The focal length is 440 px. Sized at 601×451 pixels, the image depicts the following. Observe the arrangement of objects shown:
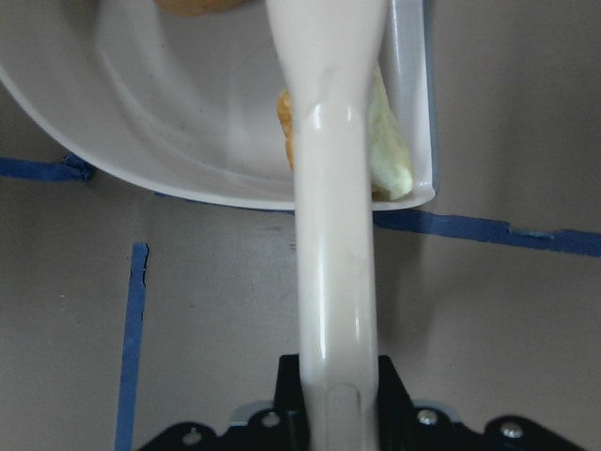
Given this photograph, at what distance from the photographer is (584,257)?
0.19 m

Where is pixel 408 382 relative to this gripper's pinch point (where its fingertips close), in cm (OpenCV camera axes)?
(3.9, 1.8, 5.0)

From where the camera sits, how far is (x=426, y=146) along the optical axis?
19.7cm

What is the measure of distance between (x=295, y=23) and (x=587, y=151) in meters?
0.14

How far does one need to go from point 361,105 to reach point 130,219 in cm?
15.3

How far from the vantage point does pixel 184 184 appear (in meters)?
0.17

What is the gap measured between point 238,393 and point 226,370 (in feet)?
0.04

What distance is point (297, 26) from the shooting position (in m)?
0.13

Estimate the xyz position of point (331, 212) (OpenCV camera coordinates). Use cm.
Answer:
(0.8, -0.4, 12.4)

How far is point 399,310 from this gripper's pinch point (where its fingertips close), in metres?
0.06

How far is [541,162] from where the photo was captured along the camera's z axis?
19.2 centimetres

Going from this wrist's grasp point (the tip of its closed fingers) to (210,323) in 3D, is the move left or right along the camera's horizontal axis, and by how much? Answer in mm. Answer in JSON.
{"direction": "left", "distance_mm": 59}

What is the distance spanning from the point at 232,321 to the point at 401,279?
88 mm

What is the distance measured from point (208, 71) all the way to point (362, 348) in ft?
0.52

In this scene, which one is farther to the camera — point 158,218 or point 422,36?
point 158,218

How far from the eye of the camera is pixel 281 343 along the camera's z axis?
220mm

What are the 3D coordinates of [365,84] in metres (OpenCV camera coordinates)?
(0.019, -0.042, 0.130)

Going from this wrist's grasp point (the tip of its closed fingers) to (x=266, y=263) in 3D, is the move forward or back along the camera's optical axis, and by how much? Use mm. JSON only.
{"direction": "forward", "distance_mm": 59}

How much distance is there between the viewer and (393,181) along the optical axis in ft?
0.60

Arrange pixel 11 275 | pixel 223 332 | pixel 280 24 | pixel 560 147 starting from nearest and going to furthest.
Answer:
pixel 280 24, pixel 560 147, pixel 223 332, pixel 11 275

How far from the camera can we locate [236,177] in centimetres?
20.3

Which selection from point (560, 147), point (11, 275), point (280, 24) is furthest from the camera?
point (11, 275)

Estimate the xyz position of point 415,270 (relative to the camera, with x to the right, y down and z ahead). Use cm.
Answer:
(5.3, 2.1, 20.5)

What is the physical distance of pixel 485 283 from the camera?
0.20m

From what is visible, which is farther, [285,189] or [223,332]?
[223,332]

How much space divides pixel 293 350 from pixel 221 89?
0.13 m

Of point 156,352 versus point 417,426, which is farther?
point 156,352
